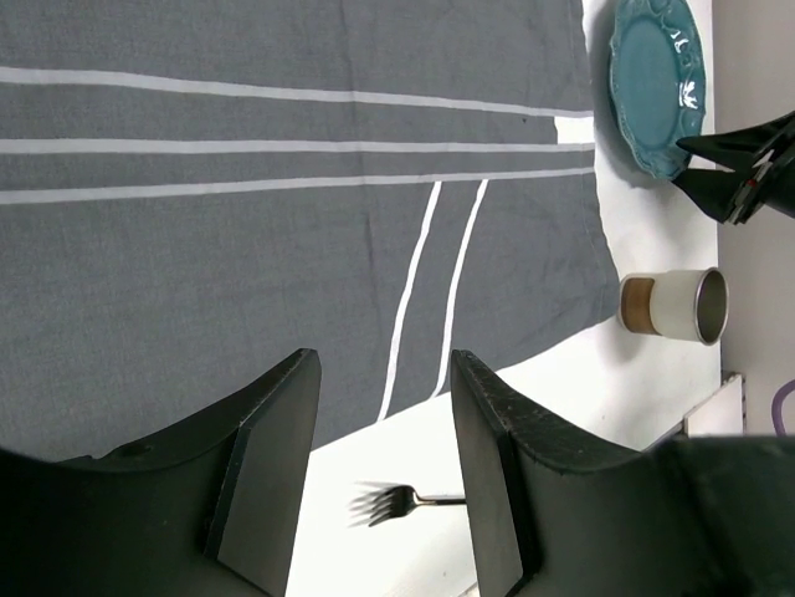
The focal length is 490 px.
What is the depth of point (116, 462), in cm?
6.5
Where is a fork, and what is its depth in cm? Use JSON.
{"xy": [385, 504], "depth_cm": 34.5}
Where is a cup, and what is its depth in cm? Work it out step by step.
Position in the image: (680, 304)
Edges: (673, 270), (673, 338)
Size in the image = 338 - 270 = 68 px
True size ~ 6.9 cm
Distance = focal length * true size / size in the image = 490 * 6.9 / 68 = 49.7 cm
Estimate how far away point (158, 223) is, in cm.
24.2
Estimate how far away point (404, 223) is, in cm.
33.6
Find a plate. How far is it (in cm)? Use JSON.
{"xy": [658, 77], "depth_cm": 53.2}
